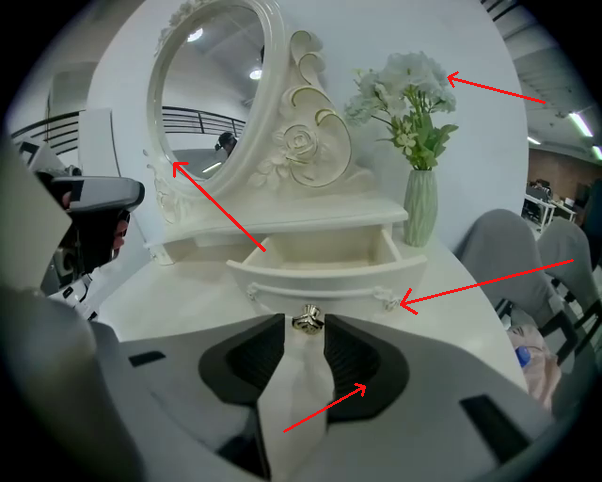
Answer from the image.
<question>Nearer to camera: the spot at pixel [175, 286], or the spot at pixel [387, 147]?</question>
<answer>The spot at pixel [387, 147]</answer>
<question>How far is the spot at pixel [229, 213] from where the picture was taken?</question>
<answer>33.0 centimeters</answer>
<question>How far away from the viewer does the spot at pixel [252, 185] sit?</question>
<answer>28.2 centimeters</answer>
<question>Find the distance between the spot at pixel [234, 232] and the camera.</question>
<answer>19.3 centimeters</answer>
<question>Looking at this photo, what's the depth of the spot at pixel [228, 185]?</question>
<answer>28.3 centimeters</answer>
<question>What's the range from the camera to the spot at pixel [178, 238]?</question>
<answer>26.5 centimeters</answer>
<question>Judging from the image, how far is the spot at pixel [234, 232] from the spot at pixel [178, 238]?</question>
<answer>19.8 centimeters</answer>
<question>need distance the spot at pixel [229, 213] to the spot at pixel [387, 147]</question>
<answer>36.2 centimeters</answer>
